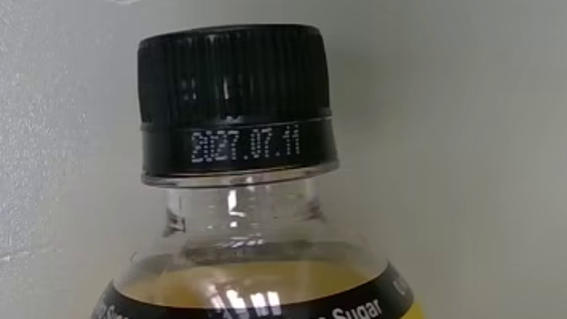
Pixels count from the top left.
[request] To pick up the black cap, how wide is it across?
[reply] 21 millimetres
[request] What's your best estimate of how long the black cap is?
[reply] 30 millimetres
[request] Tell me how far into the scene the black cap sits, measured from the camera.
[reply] 90 millimetres
